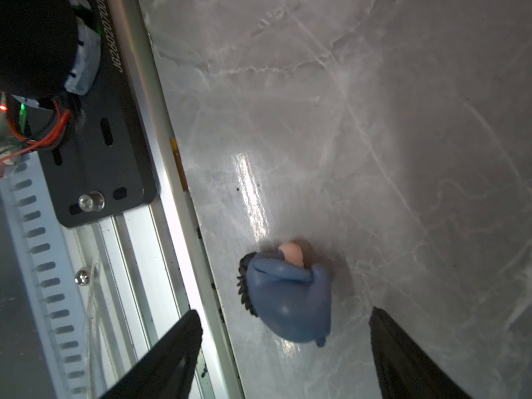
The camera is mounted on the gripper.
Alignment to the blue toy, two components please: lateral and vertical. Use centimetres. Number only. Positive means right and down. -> [-0.1, -0.4]
